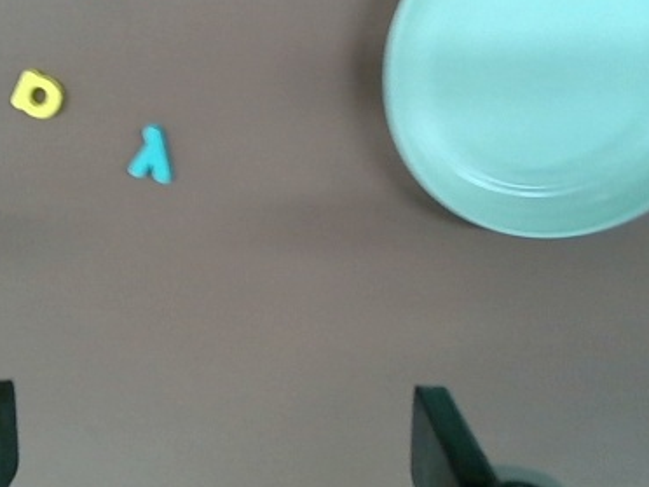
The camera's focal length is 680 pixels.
Input: What's the forward offset of the blue plate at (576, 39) from the fingertips along the tool axis (m)? Leave out the unit.
Output: 0.224
Input: Do I correct left or right to get aligned with the blue plate?
Output: right
Input: Homework: given the wrist camera view, must the robot's hand move up or down to point directly at the blue plate?
Output: up
